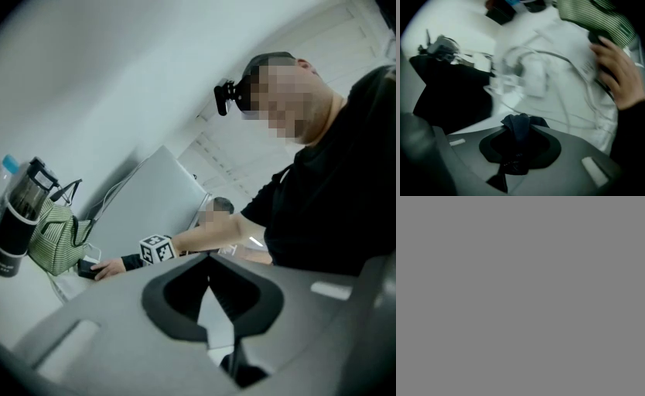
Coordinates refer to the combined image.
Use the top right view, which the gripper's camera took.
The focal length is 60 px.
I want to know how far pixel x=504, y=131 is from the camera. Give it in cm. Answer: 7.3
